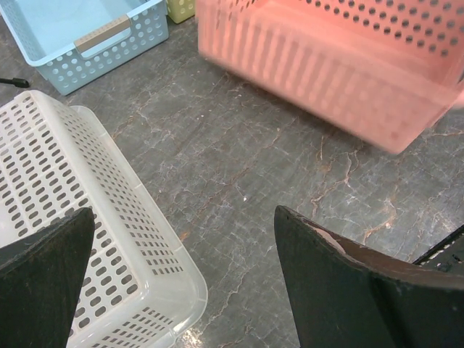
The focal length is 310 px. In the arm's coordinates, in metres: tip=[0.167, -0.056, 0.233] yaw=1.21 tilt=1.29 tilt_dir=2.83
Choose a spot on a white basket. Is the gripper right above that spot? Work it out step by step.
White basket: at (35, 164)
Spot straight below the gripper: (216, 268)
Gap right in the picture ~ -0.174 m
Gap up in the picture ~ 0.095 m
Picture right, in the arm's axes = (cos(yaw), sin(yaw)) = (cos(1.21), sin(1.21)) = (0.353, 0.936)
Picture up, in the arm's axes = (-sin(yaw), cos(yaw)) = (-0.936, 0.353)
Move = gap right * picture right + gap up * picture up = -0.174 * (0.353, 0.936) + 0.095 * (-0.936, 0.353) = (-0.150, -0.129) m
Target = tip + move = (0.167, -0.056) + (-0.150, -0.129) = (0.017, -0.185) m
Distance to move = sqrt((-0.150)**2 + (-0.129)**2) = 0.198 m
Lined up (within 0.02 m)? 0.198 >= 0.02, so no
